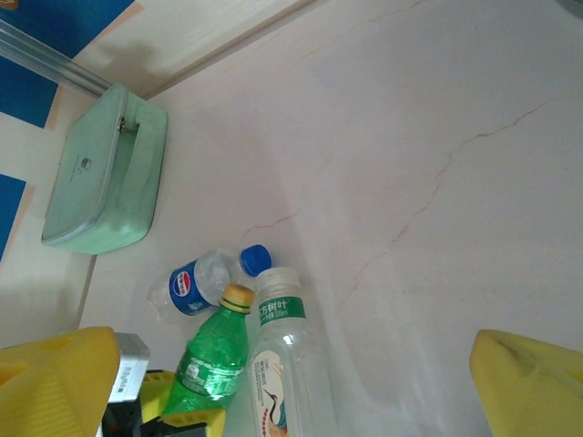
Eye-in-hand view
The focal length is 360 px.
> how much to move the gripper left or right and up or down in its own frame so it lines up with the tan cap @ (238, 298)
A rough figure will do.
Left by 2 inches; down by 6 inches.
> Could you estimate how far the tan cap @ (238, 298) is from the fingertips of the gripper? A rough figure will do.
9 inches.
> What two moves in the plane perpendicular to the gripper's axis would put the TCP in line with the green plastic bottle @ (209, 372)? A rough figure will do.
Left by 3 inches; down by 7 inches.
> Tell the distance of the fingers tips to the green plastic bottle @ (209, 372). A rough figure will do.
10 inches.
